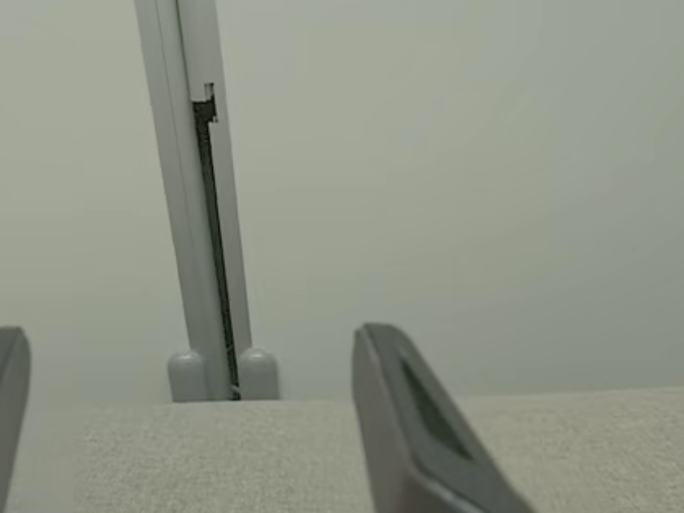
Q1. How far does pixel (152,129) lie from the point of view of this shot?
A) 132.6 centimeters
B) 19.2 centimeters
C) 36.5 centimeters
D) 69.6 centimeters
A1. D)

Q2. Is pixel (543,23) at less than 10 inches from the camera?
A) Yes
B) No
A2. B)

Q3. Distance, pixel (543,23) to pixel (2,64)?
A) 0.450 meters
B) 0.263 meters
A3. A)

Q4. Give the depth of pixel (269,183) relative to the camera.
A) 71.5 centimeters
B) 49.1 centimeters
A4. A)

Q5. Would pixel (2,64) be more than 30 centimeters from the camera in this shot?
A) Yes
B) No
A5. A)

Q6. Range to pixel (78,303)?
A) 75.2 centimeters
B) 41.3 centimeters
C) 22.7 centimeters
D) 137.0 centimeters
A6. A)

